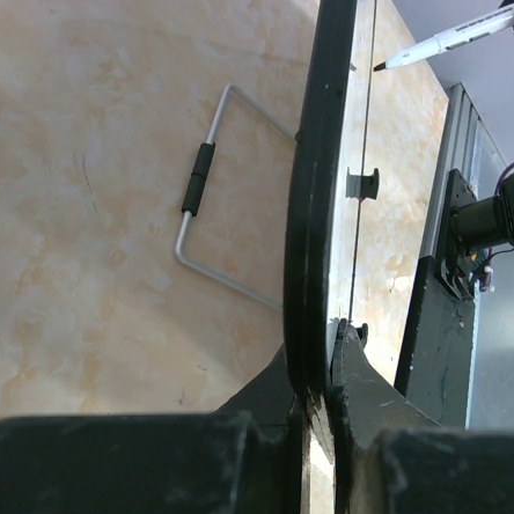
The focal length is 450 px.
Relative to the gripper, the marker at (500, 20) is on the right.
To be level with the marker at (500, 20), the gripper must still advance 17 cm.
